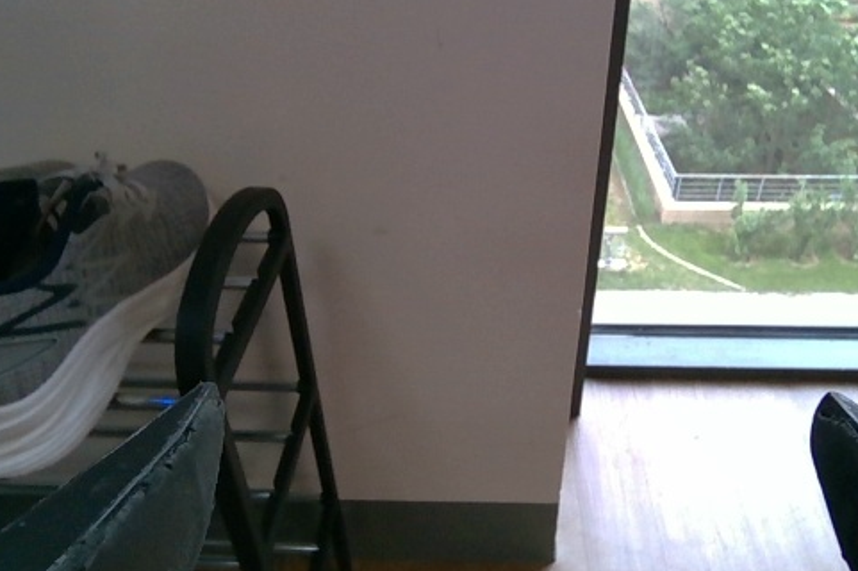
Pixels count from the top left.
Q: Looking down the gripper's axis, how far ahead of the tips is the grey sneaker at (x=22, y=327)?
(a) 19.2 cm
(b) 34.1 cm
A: (a) 19.2 cm
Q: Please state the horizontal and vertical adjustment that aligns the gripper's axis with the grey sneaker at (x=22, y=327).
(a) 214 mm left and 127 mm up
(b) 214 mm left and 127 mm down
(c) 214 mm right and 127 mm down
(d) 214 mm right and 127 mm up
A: (b) 214 mm left and 127 mm down
